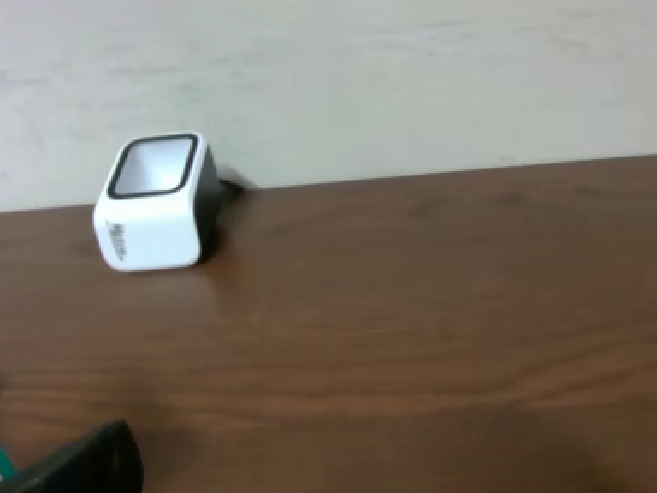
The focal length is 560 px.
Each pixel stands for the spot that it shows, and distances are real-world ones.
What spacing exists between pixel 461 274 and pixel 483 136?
206 millimetres

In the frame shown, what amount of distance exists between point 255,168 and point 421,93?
7.73 inches

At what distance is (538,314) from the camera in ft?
1.203

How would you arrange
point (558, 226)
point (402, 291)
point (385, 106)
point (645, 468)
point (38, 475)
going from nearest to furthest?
point (38, 475), point (645, 468), point (402, 291), point (558, 226), point (385, 106)

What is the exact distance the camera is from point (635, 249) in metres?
0.411

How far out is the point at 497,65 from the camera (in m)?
0.528

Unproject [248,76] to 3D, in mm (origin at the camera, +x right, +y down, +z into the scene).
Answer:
(-77, -170, 572)

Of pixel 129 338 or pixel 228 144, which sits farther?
pixel 228 144

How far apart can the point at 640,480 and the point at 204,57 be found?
515 millimetres

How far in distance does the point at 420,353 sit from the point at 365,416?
0.199ft

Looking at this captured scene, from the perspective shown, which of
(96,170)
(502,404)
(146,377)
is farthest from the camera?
(96,170)

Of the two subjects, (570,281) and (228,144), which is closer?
(570,281)

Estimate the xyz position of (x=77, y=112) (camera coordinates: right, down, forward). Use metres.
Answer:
(-0.257, -0.140, 0.616)

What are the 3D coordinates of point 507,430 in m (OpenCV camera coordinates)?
(0.097, 0.099, 0.288)

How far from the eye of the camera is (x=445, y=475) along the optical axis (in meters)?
0.272

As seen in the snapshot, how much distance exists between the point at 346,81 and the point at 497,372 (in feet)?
1.132

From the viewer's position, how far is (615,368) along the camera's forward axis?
1.017 ft

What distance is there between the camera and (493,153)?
573mm

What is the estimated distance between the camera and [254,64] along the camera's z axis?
1.854 ft

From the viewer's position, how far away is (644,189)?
491 mm

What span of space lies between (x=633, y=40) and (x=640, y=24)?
1.4cm

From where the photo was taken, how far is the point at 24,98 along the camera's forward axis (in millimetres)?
618
